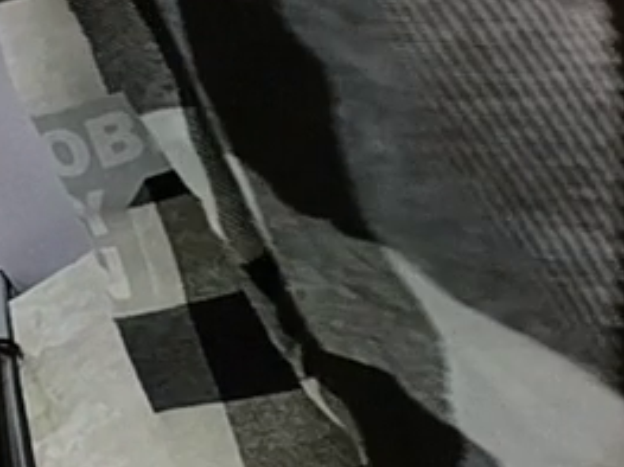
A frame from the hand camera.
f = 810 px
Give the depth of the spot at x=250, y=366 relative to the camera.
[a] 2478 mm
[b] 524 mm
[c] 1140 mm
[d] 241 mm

[d]

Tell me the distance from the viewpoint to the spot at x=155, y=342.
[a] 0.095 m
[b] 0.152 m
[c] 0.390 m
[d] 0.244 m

[d]

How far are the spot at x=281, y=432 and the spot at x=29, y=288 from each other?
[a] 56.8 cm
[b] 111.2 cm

[a]

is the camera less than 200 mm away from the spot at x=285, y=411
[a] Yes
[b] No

[b]

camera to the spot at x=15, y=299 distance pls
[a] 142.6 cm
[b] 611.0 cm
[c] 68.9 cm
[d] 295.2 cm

[c]

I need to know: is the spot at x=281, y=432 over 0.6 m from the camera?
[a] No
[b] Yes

[a]

